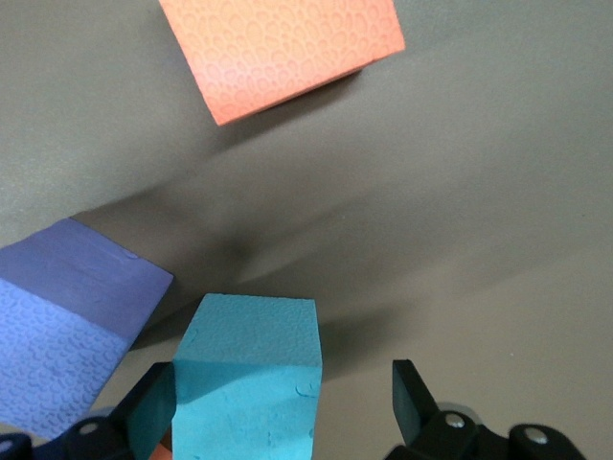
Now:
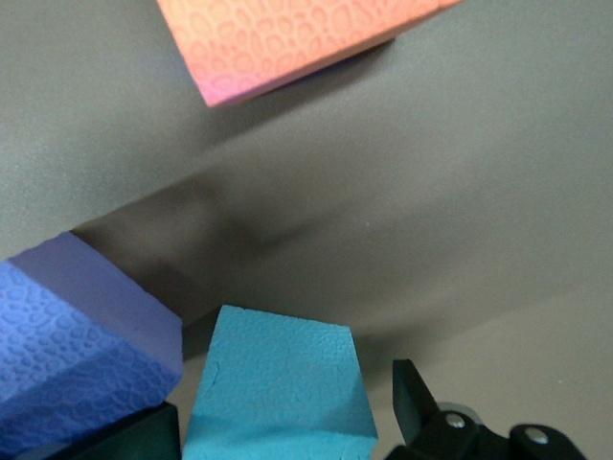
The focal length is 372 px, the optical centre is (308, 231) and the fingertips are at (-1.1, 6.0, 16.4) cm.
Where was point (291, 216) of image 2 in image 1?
[280, 211]
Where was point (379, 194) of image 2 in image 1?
[353, 192]
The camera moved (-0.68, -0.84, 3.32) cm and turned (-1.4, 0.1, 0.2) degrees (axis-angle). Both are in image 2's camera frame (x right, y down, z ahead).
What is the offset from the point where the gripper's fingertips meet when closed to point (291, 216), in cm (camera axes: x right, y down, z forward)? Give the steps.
Same point in image 1: (280, 211)
Lens distortion: small
Corrected for the turn = (280, 211) rotated by (1.4, -0.1, -0.2) degrees = (279, 202)
Disparity in y = 202 - 216 = -14 px
Pixels from centre = 202 - 231 = -29 px
Depth = (focal length * move down - pixels from centre * move ahead) / disparity = (372 * (-0.84) - (-29) * 3.32) / (-14) = (-312.48 - (-96.28)) / (-14) = -216.2 / (-14) = 15.4 cm
Right of the camera = (x - centre x) * depth / focal length = (291 - 308) * 15.4 / 372 = -0.7 cm
Down from the camera = (y - centre y) * depth / focal length = (216 - 231) * 15.4 / 372 = -0.6 cm
Offset = (right, down, depth) - fingertips = (-0.7, -0.6, 15.4) - (-1.1, 6.0, 16.4) = (0.4, -6.6, -1.0) cm
Between the fingers? no
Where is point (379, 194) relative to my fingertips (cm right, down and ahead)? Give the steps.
Same point in image 1: (353, 192)
Lens distortion: small
Corrected for the turn = (353, 192) rotated by (1.4, -0.1, -0.2) degrees = (352, 183)
Disparity in x = 352 - 379 = -27 px
Pixels from centre = 352 - 308 = 44 px
Depth = (focal length * move right - pixels from centre * move ahead) / disparity = (372 * (-0.68) - 44 * 3.32) / (-27) = (-252.96 - 146.08) / (-27) = -399.04 / (-27) = 14.8 cm
Right of the camera = (x - centre x) * depth / focal length = (379 - 308) * 14.8 / 372 = 2.8 cm
Down from the camera = (y - centre y) * depth / focal length = (194 - 231) * 14.8 / 372 = -1.5 cm
Offset = (right, down, depth) - fingertips = (2.8, -1.5, 14.8) - (-1.1, 6.0, 16.4) = (3.9, -7.5, -1.6) cm
Between the fingers? no
